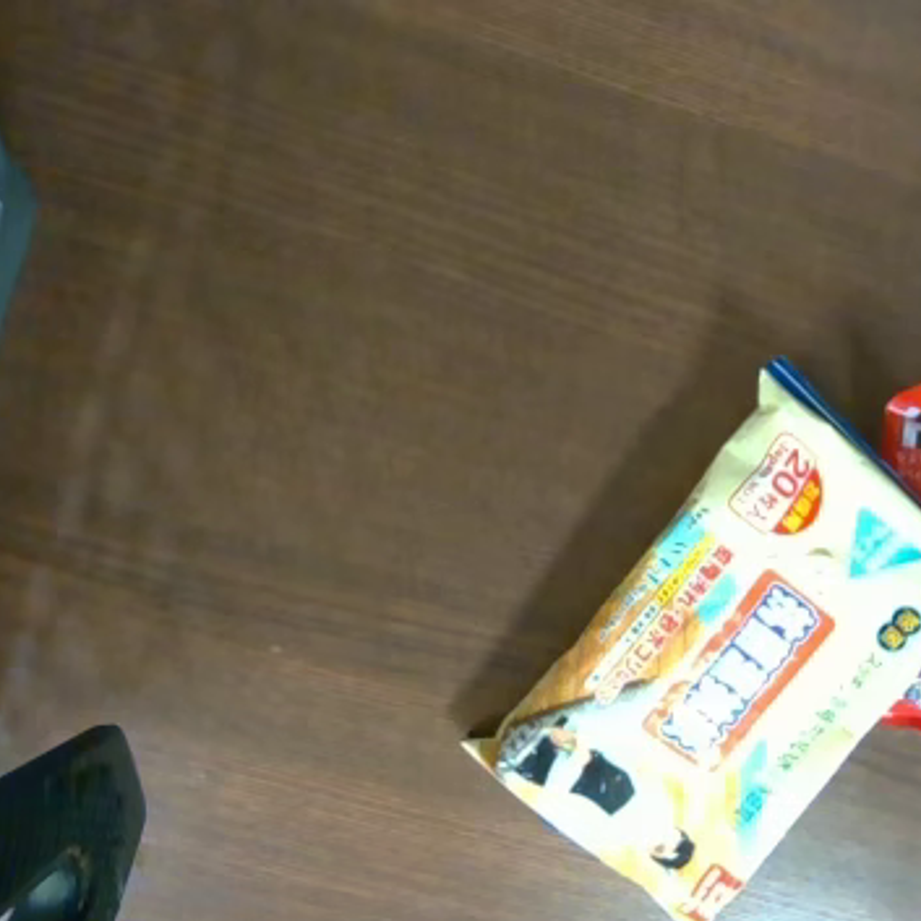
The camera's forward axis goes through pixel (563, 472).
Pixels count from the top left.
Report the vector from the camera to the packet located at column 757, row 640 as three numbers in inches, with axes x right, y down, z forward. (3.2, 2.7, 13.6)
